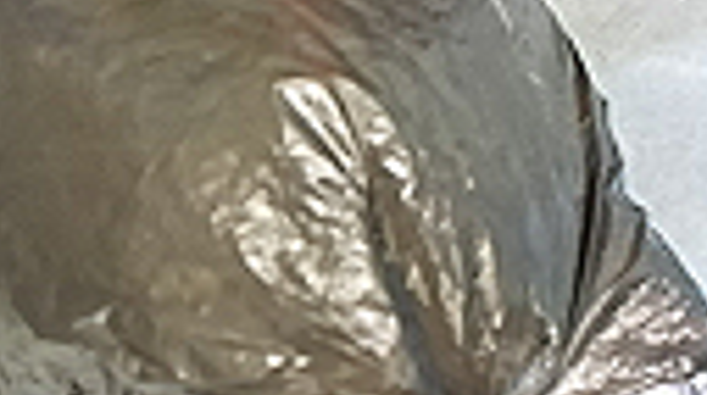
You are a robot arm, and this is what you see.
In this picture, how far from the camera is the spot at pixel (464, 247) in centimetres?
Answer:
12.0 cm
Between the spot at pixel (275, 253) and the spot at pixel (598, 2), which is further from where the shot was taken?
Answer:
the spot at pixel (598, 2)
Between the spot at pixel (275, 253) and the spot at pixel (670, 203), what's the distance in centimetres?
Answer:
84.5 cm
